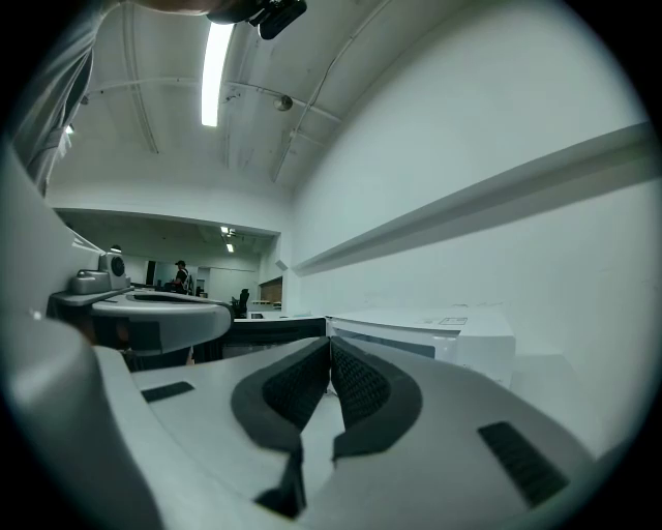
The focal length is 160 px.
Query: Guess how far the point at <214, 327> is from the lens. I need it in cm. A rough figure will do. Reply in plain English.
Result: Relative to the camera, the point at <214, 327> sits at a depth of 9 centimeters.
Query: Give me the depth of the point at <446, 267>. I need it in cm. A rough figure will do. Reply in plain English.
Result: In camera coordinates, the point at <446, 267> has a depth of 67 centimeters.
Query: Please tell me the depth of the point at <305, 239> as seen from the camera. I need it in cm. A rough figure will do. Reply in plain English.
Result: The depth of the point at <305, 239> is 190 centimeters.
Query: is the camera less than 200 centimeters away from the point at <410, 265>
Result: Yep.
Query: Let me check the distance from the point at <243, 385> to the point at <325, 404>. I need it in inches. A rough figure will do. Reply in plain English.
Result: The direct distance between the point at <243, 385> and the point at <325, 404> works out to 17 inches.
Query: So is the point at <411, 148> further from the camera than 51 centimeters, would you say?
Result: Yep.
